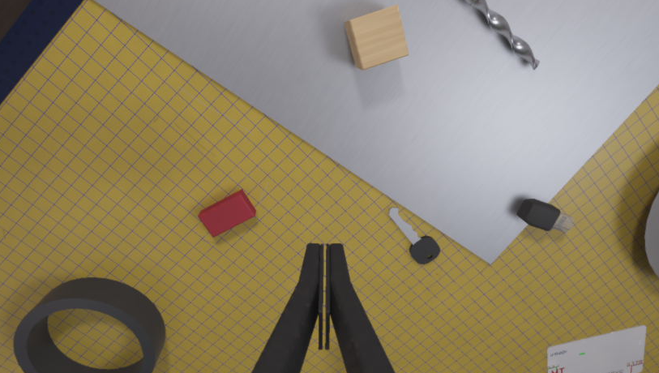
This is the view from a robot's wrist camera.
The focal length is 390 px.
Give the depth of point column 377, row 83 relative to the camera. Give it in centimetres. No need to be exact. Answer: Point column 377, row 83 sits about 24 cm away.
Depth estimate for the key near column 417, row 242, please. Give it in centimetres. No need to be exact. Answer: I'd estimate 28 cm.
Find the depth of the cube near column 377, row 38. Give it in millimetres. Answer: 208 mm or so.
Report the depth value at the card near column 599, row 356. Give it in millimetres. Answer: Close to 342 mm.
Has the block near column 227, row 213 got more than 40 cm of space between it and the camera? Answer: no
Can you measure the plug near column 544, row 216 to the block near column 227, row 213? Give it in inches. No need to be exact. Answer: Just about 8 in.
